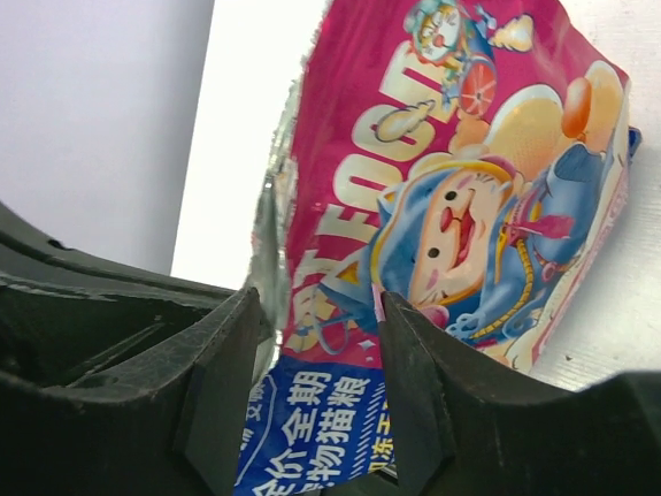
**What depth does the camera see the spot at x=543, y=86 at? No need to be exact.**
The spot at x=543, y=86 sits about 7in away.

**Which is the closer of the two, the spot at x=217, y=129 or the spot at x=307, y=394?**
Closer: the spot at x=307, y=394

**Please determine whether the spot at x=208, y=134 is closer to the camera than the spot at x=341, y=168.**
no

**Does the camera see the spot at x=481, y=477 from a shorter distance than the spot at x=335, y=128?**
yes

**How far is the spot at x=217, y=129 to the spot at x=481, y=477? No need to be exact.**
Roughly 25in.

